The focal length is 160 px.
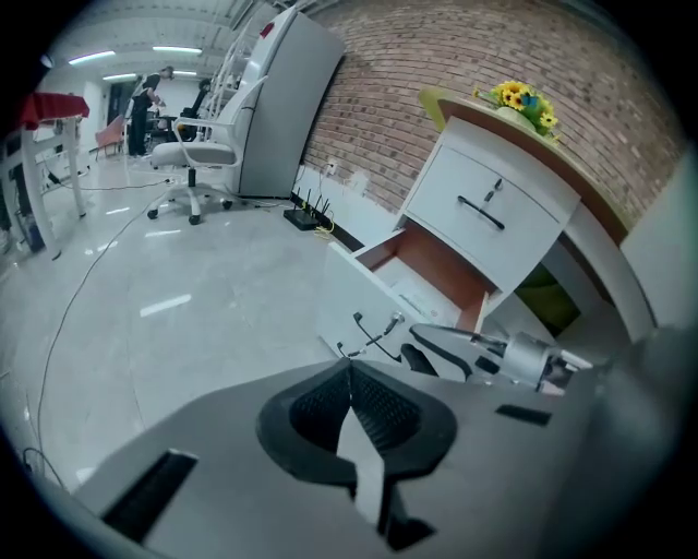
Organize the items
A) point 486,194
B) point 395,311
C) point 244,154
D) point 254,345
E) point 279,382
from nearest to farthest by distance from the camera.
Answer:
point 279,382, point 395,311, point 486,194, point 254,345, point 244,154

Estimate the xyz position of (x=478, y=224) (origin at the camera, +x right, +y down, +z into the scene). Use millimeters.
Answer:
(275, -114, 285)

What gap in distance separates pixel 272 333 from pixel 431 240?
551mm

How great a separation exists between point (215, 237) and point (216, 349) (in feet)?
2.00

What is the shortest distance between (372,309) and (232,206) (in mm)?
1266

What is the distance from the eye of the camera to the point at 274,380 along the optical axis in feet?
0.24

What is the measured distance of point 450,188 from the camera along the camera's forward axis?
299 mm

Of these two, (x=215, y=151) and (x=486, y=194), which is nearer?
(x=486, y=194)

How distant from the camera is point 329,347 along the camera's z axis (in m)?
0.53

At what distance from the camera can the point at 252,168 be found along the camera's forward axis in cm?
101.7

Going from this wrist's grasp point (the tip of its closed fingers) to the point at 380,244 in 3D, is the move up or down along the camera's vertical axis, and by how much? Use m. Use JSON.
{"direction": "up", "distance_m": 0.133}

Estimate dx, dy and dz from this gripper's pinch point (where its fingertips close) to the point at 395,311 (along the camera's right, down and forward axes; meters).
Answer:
(0.055, -0.009, 0.101)

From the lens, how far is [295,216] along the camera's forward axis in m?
1.12

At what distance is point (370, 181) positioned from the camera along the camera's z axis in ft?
3.19

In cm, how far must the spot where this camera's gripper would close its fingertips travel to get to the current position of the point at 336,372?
2.6

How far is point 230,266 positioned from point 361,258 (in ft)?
1.93

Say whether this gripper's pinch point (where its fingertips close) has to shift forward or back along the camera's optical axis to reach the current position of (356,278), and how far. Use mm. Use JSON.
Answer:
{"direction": "forward", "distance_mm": 129}

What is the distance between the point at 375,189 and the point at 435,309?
33.70 inches

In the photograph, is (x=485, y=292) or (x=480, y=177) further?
(x=485, y=292)

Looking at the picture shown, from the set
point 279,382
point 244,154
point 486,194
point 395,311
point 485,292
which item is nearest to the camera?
point 279,382

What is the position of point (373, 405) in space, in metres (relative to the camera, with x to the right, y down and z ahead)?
(0.015, 0.074, 0.081)

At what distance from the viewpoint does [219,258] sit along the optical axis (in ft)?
2.04

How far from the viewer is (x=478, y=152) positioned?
0.24m

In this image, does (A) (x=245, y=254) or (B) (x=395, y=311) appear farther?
(A) (x=245, y=254)

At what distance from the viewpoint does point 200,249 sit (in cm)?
60.4

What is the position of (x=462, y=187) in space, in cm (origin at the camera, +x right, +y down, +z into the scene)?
(24.6, -19.4, 28.2)

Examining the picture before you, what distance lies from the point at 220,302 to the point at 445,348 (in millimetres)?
637
